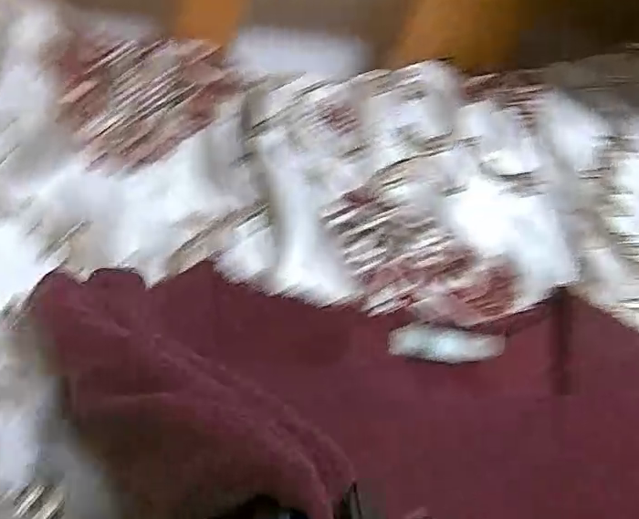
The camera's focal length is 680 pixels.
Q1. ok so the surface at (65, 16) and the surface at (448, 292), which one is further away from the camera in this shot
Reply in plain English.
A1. Of the surface at (65, 16) and the surface at (448, 292), the camera is farther from the surface at (65, 16).

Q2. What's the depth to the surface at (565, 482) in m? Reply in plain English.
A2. The z-distance from the camera to the surface at (565, 482) is 0.316 metres.

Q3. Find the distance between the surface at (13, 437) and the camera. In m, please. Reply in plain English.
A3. In this image, the depth of the surface at (13, 437) is roughly 0.270 metres.

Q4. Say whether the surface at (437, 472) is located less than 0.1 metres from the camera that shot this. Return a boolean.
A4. false

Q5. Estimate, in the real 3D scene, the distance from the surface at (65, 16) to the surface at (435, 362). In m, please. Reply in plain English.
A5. The surface at (65, 16) and the surface at (435, 362) sit about 0.348 metres from each other.

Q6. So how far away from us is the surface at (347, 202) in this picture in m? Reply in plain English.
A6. The camera sees the surface at (347, 202) at a depth of 0.420 metres.

